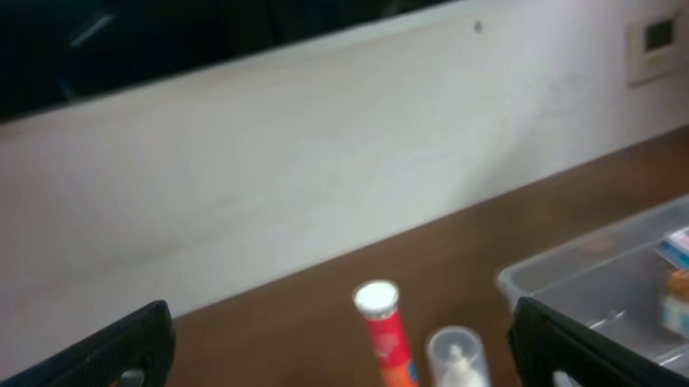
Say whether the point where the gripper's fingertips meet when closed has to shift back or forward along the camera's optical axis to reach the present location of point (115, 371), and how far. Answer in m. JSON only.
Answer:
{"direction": "back", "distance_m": 0.023}

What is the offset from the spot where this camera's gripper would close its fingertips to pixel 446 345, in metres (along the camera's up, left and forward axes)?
(-0.054, -0.059, 0.107)

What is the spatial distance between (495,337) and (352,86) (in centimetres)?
44.6

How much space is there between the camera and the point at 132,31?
0.529 metres

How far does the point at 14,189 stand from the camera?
20.45 inches

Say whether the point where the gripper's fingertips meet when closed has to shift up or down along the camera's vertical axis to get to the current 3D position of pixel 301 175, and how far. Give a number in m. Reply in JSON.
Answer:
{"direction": "up", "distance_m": 0.067}

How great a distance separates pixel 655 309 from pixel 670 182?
361 millimetres

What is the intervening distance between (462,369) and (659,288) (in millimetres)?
324

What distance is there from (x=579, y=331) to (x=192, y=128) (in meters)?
0.590

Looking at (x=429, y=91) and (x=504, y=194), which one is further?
(x=504, y=194)

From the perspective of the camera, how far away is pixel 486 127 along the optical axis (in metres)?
0.700

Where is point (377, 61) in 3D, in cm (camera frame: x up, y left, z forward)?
(23.6, -5.6, 61.8)

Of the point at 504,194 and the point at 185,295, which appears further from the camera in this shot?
the point at 504,194

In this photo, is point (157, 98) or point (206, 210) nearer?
point (157, 98)

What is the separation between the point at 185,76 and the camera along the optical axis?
546 mm

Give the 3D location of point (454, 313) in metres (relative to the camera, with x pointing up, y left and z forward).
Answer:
(-0.148, -0.136, 0.434)

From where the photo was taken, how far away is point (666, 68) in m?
0.762

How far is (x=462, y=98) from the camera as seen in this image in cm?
67.4

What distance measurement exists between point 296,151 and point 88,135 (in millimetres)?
319

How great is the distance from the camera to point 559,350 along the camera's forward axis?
2.95 inches

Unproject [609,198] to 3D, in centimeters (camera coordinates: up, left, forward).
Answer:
(-0.6, -45.4, 59.5)

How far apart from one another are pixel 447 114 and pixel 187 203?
0.499 meters

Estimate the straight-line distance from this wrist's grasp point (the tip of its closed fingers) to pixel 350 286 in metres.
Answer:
0.479

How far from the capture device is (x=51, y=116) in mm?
514

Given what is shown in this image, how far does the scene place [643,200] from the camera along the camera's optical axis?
557 mm
